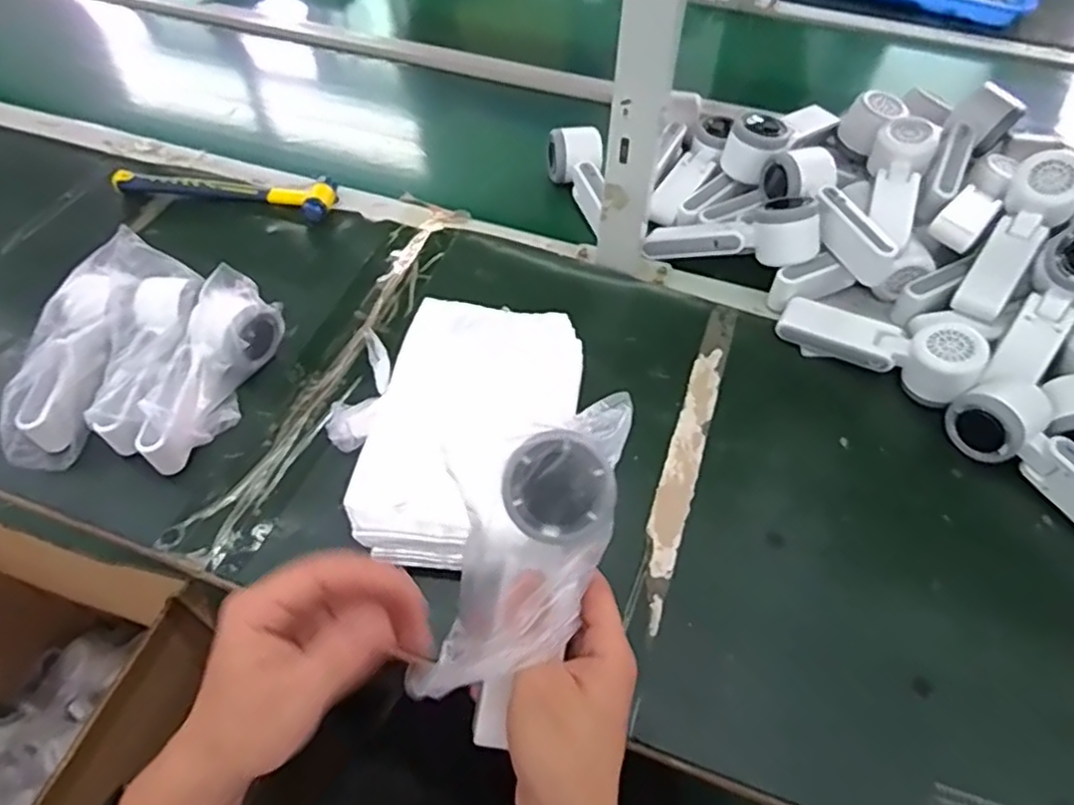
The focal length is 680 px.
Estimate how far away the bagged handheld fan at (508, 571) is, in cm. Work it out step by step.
Edges: (544, 425), (485, 748)
Physical span ≈ 16.8 cm
Span in pixels = √((544 − 485)² + (748 − 425)²) = 328 px
Distance = focal length × physical span ÷ span in pixels = 680 × 16.8 ÷ 328 = 34.8 cm
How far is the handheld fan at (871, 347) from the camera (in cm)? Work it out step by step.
Edges: (791, 299), (978, 379)
Physical span ≈ 18.0 cm
Span in pixels = √((978 − 791)² + (379 − 299)²) = 203 px
Distance = focal length × physical span ÷ span in pixels = 680 × 18.0 ÷ 203 = 60.3 cm
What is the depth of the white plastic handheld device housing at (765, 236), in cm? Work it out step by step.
Edges: (645, 256), (820, 218)
Physical span ≈ 17.6 cm
Span in pixels = √((820 − 645)² + (256 − 218)²) = 179 px
Distance = focal length × physical span ÷ span in pixels = 680 × 17.6 ÷ 179 = 66.9 cm
